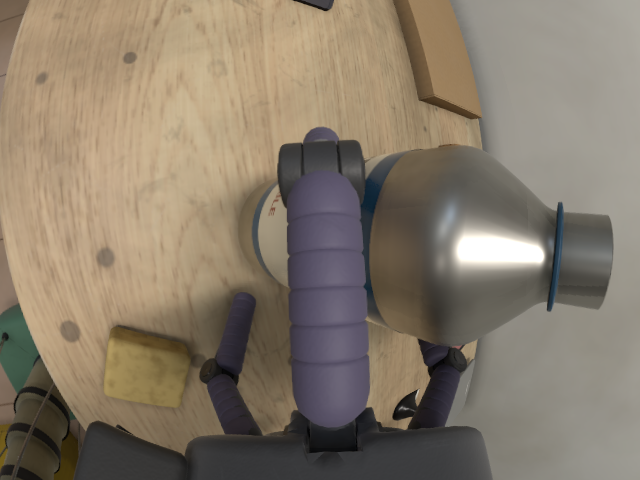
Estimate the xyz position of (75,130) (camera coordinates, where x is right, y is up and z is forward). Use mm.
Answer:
(-136, 61, 94)

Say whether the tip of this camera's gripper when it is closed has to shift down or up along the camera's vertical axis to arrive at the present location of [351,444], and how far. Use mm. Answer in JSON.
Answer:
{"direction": "down", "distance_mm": 26}

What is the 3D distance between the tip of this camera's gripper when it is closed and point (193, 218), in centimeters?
8.4

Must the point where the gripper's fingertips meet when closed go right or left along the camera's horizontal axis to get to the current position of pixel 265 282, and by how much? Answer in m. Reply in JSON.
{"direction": "left", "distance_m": 0.042}

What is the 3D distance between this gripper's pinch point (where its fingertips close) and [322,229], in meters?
0.091

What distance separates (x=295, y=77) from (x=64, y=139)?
6.55 inches

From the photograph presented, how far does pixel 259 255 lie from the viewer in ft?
0.460

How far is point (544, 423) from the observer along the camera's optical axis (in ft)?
1.228

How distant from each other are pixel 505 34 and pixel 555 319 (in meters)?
0.587

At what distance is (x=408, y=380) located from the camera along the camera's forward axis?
0.323 metres

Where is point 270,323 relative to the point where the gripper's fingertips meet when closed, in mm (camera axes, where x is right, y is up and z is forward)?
(-40, -52, 52)

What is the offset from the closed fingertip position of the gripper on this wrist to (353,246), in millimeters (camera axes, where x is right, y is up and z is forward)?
(1, 8, -89)

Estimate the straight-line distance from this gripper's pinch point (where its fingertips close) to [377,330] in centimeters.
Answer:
16.6

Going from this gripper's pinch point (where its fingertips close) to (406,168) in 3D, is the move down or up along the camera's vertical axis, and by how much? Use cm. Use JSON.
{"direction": "up", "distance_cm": 3.0}

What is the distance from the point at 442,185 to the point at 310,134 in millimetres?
47

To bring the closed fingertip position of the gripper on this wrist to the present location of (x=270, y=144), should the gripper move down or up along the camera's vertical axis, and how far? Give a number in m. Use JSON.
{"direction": "up", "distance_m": 0.074}

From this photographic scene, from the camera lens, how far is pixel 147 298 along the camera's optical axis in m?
0.131

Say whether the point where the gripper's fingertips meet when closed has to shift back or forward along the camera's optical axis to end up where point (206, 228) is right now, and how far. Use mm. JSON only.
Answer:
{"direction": "forward", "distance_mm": 19}

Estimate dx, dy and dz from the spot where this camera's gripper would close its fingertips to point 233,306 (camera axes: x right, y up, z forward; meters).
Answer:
(-0.052, -0.028, 0.006)

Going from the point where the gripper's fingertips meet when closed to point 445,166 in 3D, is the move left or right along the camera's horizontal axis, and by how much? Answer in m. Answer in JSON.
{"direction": "right", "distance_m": 0.030}
